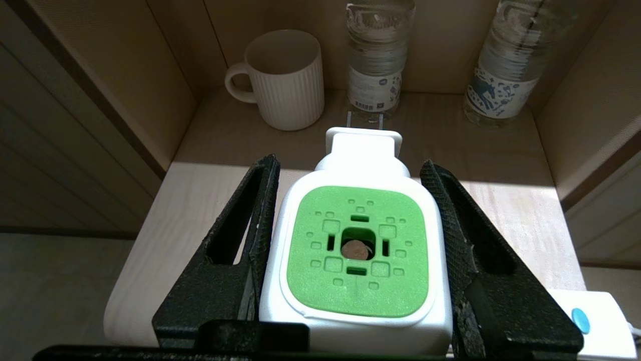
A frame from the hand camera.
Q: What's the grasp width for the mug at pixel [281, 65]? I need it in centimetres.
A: approximately 11.9 centimetres
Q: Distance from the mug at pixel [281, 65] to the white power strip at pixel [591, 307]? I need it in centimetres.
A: approximately 41.0 centimetres
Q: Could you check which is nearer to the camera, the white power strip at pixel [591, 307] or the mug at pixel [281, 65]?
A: the white power strip
